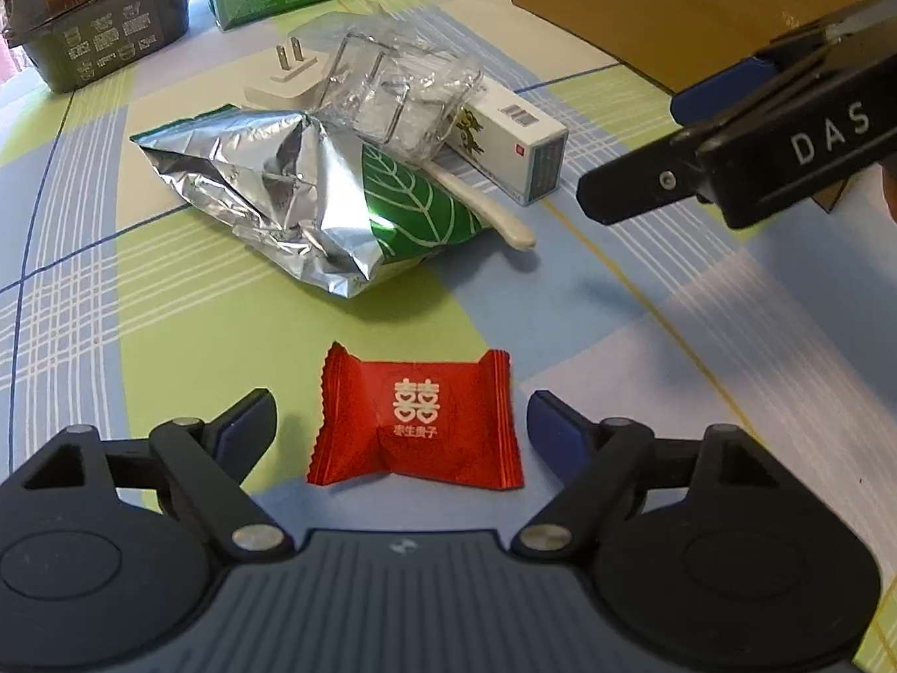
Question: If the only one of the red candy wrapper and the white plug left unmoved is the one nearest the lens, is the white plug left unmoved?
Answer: no

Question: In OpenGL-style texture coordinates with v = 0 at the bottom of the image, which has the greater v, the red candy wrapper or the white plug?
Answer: the white plug

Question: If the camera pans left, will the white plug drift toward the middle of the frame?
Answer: yes

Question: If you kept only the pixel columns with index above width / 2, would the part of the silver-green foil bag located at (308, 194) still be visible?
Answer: no

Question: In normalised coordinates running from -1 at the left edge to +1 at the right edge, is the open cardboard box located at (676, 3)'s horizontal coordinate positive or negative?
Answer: positive

